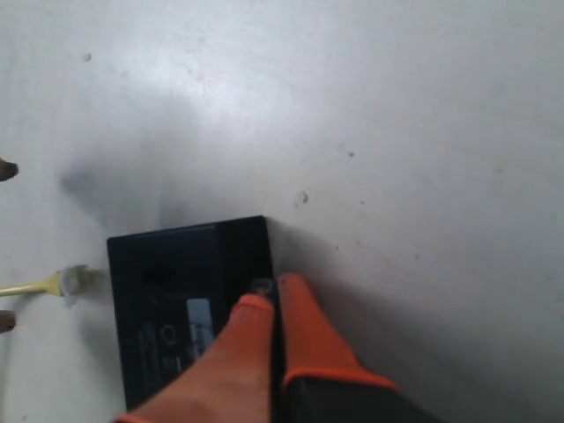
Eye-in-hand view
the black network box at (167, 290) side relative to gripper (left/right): Left.
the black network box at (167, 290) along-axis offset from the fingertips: 0.008 meters.
